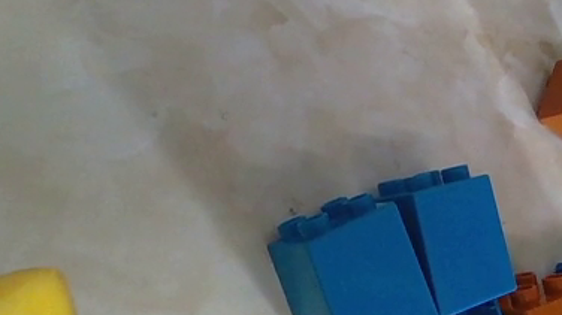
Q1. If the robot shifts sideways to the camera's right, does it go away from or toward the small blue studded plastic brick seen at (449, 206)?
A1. toward

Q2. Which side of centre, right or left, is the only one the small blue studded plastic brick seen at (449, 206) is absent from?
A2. left

